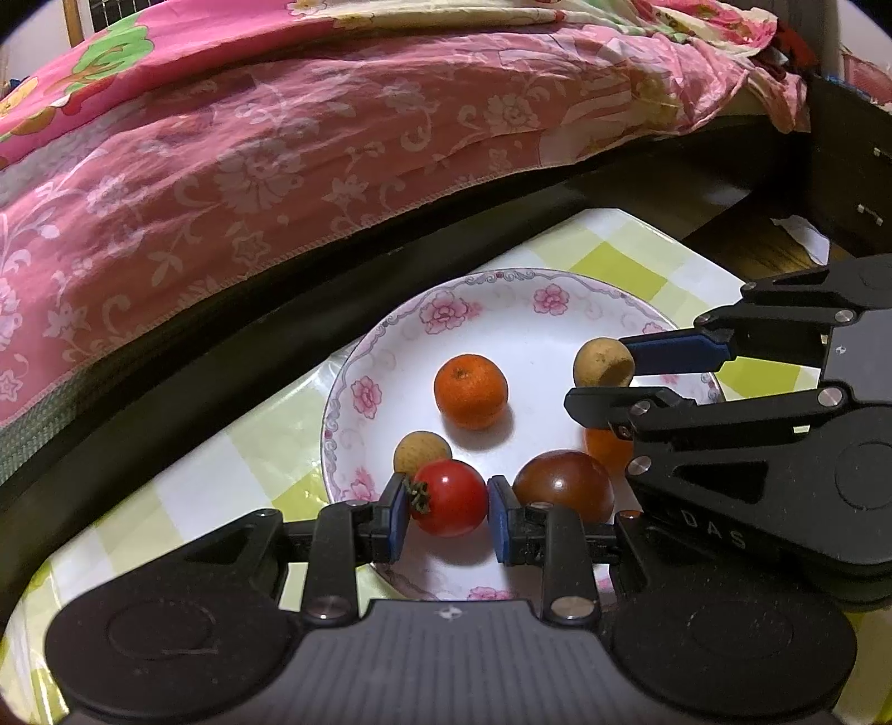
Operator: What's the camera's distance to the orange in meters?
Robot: 0.181 metres
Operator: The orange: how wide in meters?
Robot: 0.034 metres
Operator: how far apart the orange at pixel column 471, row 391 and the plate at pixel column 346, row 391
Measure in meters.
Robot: 0.058 metres
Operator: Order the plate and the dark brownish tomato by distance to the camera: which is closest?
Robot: the dark brownish tomato
